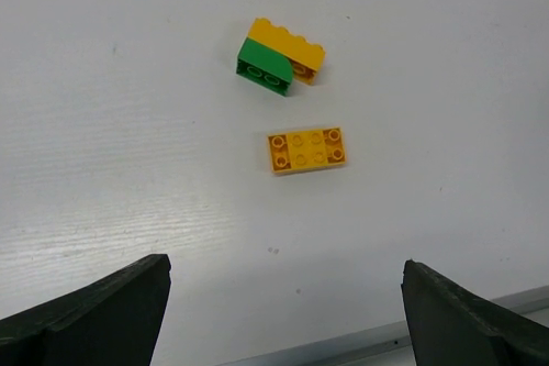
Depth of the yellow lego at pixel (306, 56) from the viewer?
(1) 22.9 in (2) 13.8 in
(2)
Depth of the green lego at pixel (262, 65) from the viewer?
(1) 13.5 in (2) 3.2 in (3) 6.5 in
(1)
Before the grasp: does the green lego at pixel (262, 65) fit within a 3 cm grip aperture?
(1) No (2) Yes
(1)
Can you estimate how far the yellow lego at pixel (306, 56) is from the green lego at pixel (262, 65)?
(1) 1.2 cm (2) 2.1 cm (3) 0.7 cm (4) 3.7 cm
(4)
